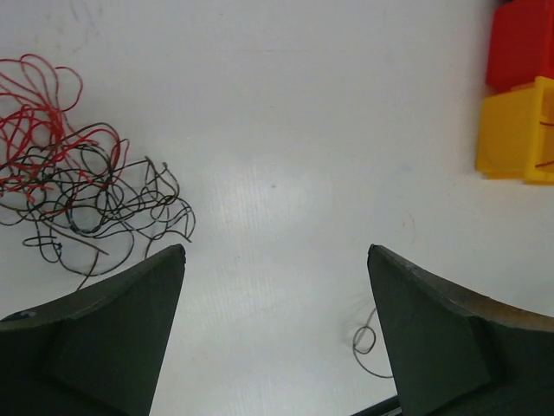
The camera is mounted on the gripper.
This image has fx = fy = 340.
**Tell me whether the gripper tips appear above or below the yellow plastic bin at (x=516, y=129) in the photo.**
below

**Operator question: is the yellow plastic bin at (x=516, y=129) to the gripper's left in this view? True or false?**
false

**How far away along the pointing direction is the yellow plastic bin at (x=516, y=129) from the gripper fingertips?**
0.27 m

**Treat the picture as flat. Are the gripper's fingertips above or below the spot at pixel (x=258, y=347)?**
above

